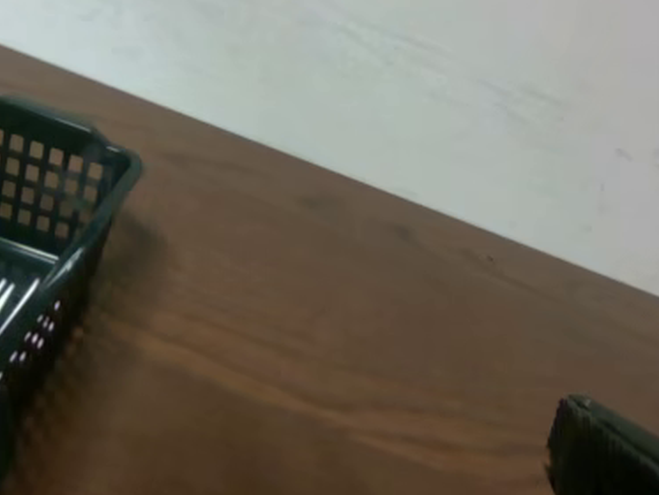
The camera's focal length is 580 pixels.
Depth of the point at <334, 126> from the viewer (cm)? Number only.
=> 58
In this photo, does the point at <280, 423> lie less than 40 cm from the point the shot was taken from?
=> Yes.
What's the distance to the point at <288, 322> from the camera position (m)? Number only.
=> 0.39
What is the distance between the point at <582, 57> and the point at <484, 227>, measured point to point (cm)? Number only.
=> 19
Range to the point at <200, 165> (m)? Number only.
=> 0.52
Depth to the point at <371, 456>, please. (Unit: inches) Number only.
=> 13
